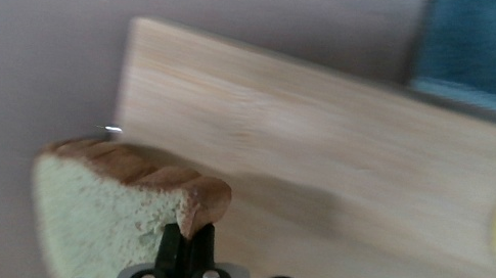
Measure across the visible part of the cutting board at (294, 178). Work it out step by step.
True span: about 18.1 cm
Edge pixels: (116, 118), (490, 245)
Apparent span = sqrt((490 - 116)^2 + (245 - 118)^2) = 395 px
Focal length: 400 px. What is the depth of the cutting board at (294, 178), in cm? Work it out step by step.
Distance = focal length * true span / apparent span = 400 * 18.1 / 395 = 18.3 cm
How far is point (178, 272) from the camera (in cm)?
13.3
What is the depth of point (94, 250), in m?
0.182
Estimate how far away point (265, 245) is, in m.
0.196
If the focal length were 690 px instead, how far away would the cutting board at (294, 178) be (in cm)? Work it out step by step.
Distance = focal length * true span / apparent span = 690 * 18.1 / 395 = 31.6 cm
